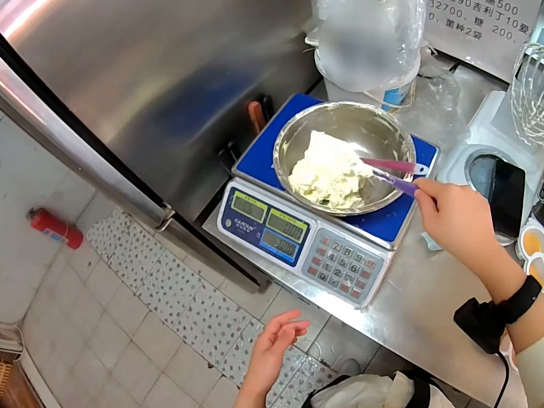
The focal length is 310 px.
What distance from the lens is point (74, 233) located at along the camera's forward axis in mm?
1657

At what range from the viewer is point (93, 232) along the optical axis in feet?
5.47

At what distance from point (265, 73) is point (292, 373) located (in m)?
1.12

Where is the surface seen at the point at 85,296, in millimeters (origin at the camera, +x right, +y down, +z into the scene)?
(-1094, 495, 1520)

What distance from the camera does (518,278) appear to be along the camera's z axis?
0.786 ft

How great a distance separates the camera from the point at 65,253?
1644 mm

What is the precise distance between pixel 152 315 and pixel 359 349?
3.275ft

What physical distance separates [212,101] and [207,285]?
1003 millimetres

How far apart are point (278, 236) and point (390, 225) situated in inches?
7.79

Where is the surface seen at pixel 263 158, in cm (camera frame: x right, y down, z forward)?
(-1.5, -8.4, 57.6)

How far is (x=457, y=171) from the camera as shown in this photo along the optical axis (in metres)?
0.56

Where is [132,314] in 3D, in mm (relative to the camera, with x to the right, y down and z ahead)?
(-728, 543, 1416)

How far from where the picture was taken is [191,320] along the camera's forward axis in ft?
4.46

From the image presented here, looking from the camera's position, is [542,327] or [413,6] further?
[413,6]

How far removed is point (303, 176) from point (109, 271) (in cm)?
149.2

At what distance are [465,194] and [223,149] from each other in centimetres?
44.9

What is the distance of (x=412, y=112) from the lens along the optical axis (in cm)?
66.8

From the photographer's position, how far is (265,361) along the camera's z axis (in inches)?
15.72

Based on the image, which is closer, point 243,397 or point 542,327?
point 542,327

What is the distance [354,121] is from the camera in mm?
516
